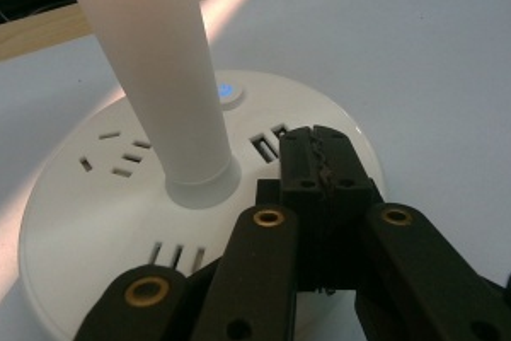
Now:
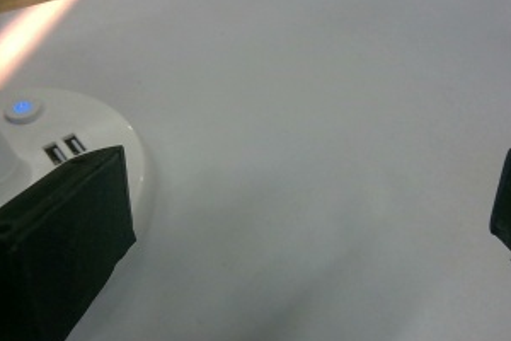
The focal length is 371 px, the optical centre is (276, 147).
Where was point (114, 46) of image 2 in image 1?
[298, 34]
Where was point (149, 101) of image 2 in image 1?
[345, 94]
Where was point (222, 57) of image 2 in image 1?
[427, 44]
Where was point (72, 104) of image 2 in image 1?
[276, 90]
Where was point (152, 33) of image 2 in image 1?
[338, 19]
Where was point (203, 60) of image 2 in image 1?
[404, 48]
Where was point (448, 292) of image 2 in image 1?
out of view
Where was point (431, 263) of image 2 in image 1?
out of view
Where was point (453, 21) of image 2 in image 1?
out of view
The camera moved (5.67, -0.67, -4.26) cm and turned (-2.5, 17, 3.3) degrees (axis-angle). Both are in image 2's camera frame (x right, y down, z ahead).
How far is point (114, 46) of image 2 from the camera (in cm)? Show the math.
Match in image 1: (298, 34)
Lens distortion: small
Without the rotation = (298, 34) rotated by (2.5, -17, -3.3) degrees = (178, 14)
Shift in x = 178 − 114 = 64 px
Pixels from centre = 178 − 276 = -98 px
Depth = (focal length × move right − pixels from centre × move ahead) ÷ shift = (371 × 5.67 − (-98) × (-4.26)) ÷ 64 = (2103.57 − 417.48) ÷ 64 = 1686.09 ÷ 64 = 26.3 cm
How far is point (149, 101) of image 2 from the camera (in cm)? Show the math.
Match in image 1: (345, 94)
Lens distortion: small
Without the rotation = (345, 94) rotated by (2.5, -17, -3.3) degrees = (230, 77)
Shift in x = 230 − 149 = 81 px
Pixels from centre = 230 − 276 = -46 px
Depth = (focal length × move right − pixels from centre × move ahead) ÷ shift = (371 × 5.67 − (-46) × (-4.26)) ÷ 81 = (2103.57 − 195.96) ÷ 81 = 1907.61 ÷ 81 = 23.6 cm
